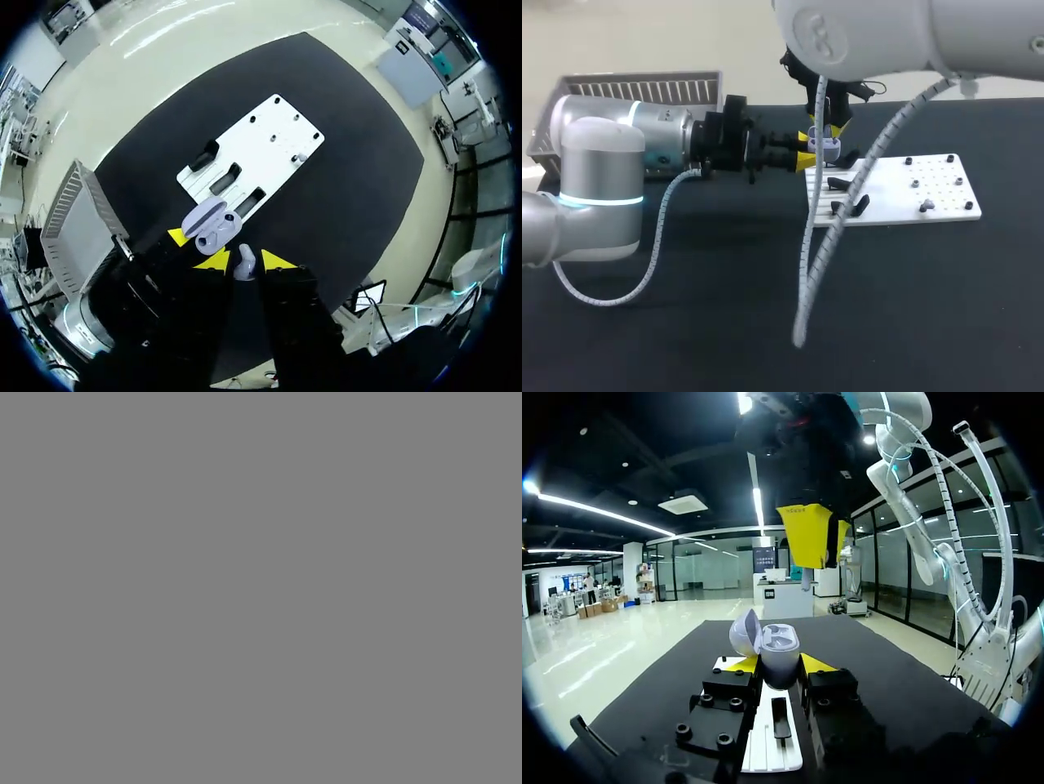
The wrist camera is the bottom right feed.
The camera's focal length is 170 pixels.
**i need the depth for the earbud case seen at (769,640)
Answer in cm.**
Around 11.0 centimetres.

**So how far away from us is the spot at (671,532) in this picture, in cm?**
Around 434.0 centimetres.

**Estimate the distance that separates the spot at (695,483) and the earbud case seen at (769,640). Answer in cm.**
Around 345.1 centimetres.

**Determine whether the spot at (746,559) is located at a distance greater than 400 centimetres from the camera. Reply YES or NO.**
YES.

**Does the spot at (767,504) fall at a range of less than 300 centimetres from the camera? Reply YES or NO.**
NO.

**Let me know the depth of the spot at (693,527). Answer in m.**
Around 4.519 metres.

